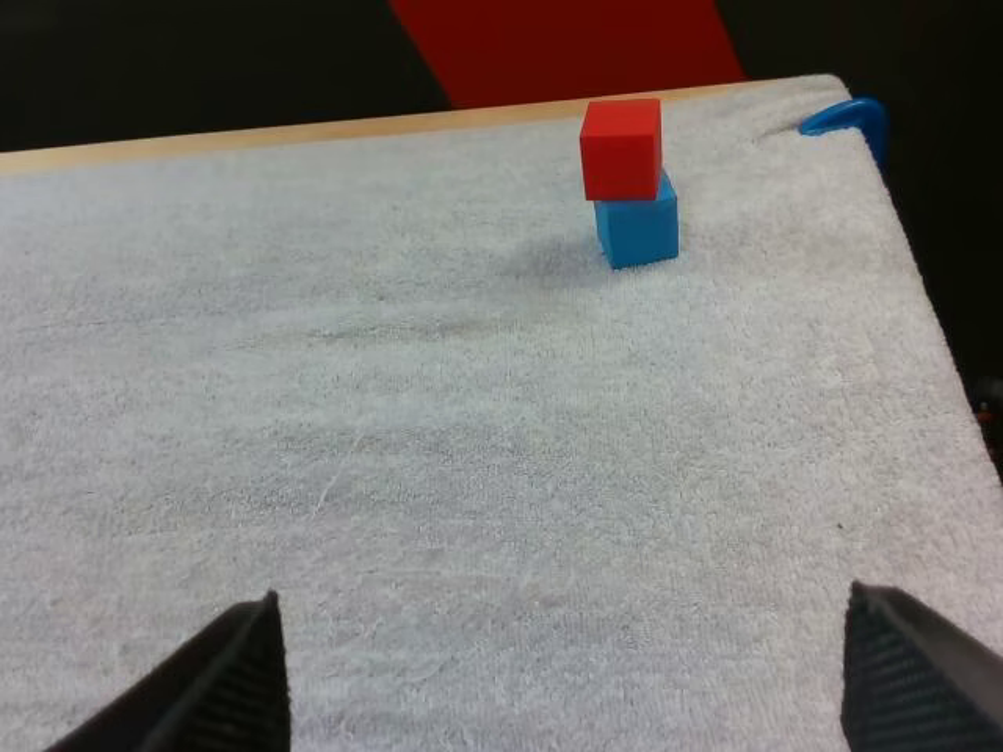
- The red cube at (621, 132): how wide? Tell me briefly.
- To grasp the red cube at (621, 132), the gripper must open about 1.6 in.
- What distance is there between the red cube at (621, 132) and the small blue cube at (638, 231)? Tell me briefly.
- The red cube at (621, 132) and the small blue cube at (638, 231) are 2.3 in apart.
